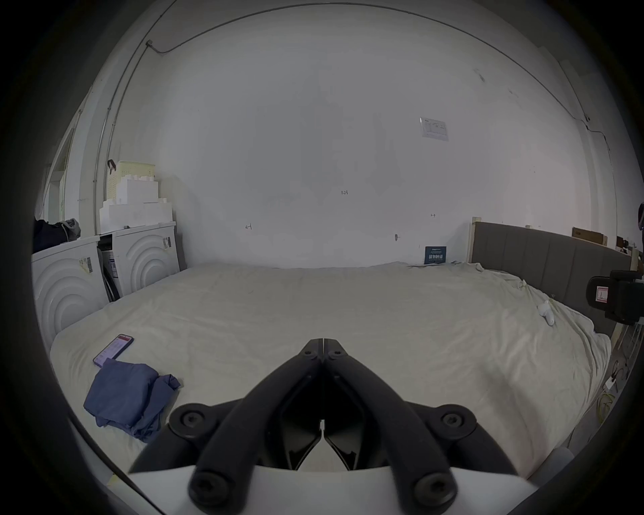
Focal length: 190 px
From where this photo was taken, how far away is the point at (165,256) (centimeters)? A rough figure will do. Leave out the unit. 101
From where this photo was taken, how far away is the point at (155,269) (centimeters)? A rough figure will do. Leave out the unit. 92
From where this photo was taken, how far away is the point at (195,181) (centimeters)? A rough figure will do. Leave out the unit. 115
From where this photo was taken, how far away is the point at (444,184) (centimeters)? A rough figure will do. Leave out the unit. 107
